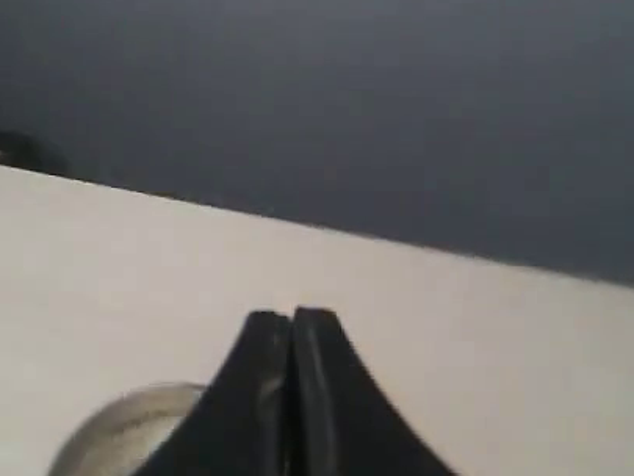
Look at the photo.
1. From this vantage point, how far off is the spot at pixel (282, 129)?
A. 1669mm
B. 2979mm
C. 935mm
C. 935mm
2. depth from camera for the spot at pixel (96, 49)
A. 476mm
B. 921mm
B. 921mm
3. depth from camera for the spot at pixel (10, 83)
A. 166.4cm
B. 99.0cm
B. 99.0cm
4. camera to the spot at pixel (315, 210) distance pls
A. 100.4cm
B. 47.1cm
A. 100.4cm
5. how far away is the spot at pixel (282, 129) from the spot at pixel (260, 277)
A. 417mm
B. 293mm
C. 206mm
B. 293mm
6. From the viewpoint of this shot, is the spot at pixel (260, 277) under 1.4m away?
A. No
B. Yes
B. Yes
